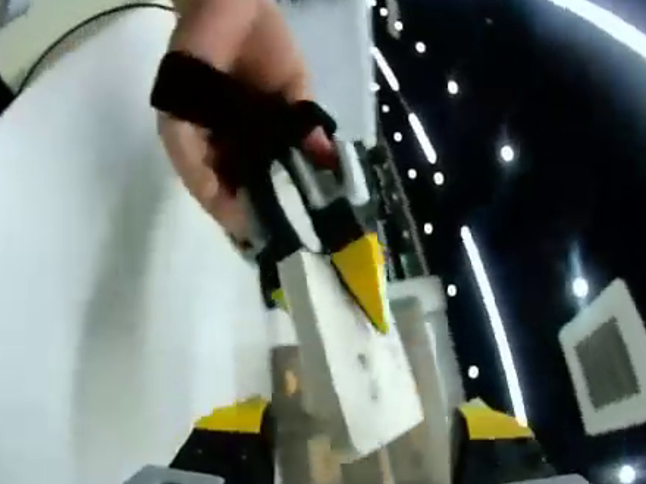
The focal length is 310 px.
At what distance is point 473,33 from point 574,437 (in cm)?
473.7

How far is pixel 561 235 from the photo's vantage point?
220.9cm

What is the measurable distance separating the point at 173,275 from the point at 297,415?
0.808 feet

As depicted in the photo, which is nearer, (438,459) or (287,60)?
(287,60)

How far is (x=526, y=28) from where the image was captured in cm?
194.2

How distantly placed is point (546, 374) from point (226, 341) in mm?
3546

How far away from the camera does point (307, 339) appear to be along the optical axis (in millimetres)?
112

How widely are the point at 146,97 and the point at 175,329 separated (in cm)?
18.8

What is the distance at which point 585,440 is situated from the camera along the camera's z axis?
1647 millimetres

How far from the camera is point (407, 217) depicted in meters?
5.819

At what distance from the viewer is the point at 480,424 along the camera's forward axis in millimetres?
77

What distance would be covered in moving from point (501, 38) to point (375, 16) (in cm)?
403.6

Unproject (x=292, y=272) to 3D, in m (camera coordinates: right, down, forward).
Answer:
(-0.012, 0.012, 0.124)

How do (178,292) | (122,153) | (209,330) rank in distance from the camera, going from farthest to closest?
1. (209,330)
2. (178,292)
3. (122,153)

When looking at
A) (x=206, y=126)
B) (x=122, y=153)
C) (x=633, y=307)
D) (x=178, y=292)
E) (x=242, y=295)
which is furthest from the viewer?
(x=633, y=307)

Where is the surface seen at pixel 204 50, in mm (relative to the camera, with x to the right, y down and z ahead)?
(-60, -92, 122)

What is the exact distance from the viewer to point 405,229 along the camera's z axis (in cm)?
573.3

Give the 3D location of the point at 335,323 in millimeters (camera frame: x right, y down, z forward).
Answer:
(5, 33, 125)

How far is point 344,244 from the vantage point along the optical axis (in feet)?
0.523

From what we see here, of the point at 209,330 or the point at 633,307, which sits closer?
the point at 209,330

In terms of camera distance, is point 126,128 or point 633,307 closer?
point 126,128

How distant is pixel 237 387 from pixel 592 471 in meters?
3.333

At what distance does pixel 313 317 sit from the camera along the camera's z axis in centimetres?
11.4
